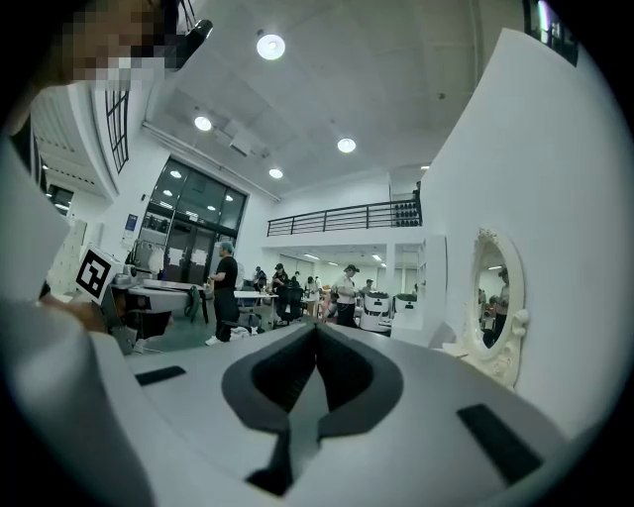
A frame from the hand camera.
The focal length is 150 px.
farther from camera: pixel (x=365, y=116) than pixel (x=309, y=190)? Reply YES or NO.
NO
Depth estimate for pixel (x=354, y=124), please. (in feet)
11.6 feet
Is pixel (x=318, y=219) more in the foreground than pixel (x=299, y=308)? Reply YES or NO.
NO
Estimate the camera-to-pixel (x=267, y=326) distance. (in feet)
10.0 feet
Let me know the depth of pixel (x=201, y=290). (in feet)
8.1 feet
